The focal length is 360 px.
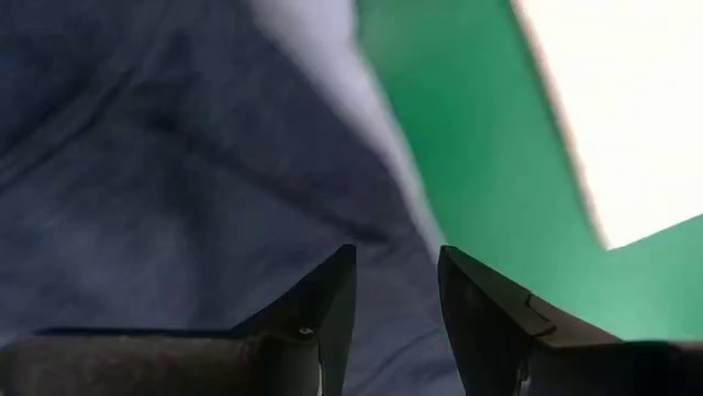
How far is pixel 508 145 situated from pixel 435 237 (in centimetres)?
5.6

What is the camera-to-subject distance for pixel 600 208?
0.582 feet

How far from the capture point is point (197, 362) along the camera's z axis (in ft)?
0.12

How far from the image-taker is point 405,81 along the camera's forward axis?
16.2 cm

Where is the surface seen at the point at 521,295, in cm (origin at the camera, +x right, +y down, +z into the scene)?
(3.4, 1.9, 7.3)

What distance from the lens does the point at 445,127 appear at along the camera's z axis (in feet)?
0.55

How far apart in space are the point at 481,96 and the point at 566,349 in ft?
0.45

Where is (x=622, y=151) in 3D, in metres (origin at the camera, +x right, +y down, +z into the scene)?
(0.128, -0.024, 0.168)

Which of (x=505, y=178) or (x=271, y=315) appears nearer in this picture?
(x=271, y=315)

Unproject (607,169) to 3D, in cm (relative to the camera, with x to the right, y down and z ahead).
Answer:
(12.3, -1.5, 17.1)

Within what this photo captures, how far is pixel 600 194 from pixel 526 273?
0.176 feet

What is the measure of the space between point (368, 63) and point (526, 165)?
9.1 centimetres

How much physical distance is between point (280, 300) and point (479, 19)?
0.487ft

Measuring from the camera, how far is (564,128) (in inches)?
6.55

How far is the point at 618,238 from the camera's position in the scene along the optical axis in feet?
0.60

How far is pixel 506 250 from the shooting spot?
187mm

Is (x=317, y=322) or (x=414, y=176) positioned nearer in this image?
(x=317, y=322)

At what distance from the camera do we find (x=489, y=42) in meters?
0.16

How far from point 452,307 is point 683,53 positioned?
0.16m

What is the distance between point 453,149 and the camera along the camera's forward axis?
0.17 m

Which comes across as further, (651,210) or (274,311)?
(651,210)
